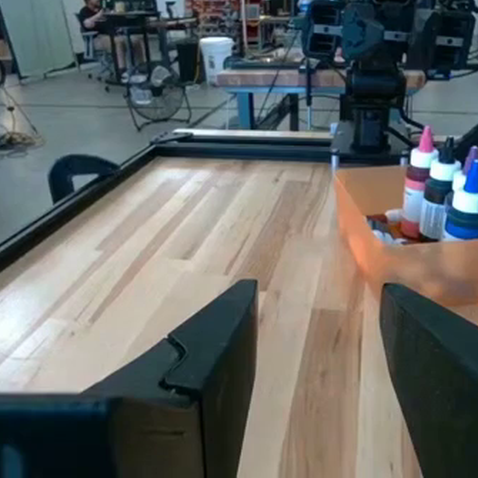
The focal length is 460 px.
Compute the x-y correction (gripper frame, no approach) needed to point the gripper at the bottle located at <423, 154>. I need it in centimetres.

13.1 centimetres to the right; 3.9 centimetres down.

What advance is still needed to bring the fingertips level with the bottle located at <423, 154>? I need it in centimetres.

Roughly 38.0 centimetres.

